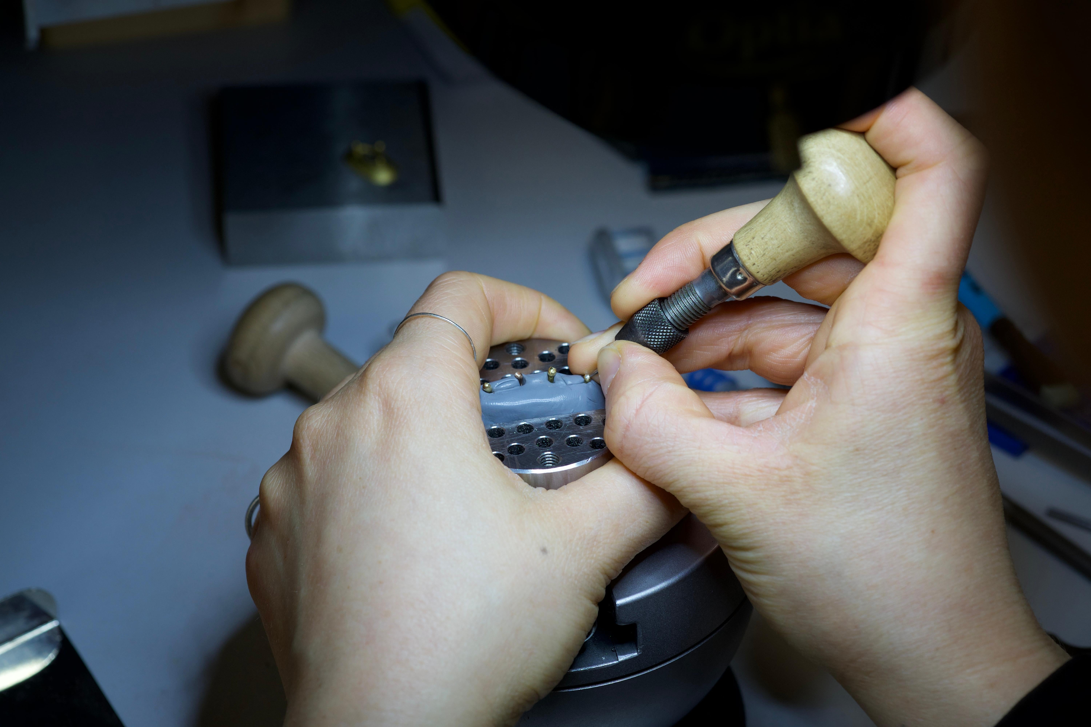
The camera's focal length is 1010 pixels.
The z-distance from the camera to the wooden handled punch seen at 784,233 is 27.3 cm.
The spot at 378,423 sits 27.9 cm from the camera.
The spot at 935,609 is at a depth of 25.9 cm.
